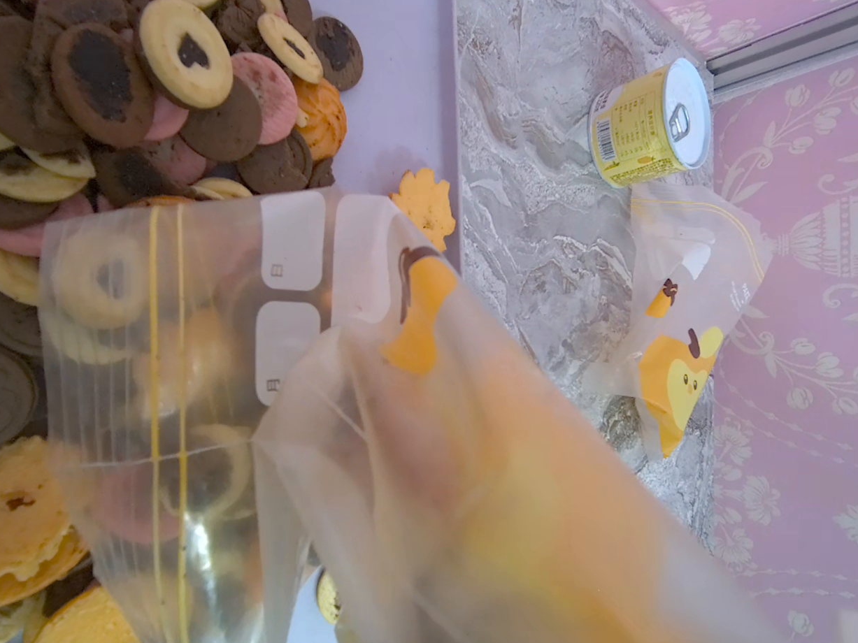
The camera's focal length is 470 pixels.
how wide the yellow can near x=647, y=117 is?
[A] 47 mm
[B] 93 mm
B
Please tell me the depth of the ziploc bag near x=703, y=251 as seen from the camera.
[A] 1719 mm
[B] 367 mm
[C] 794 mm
B
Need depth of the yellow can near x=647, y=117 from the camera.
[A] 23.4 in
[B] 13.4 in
B
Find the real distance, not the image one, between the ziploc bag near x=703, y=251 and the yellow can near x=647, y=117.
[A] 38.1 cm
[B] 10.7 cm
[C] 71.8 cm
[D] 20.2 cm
B
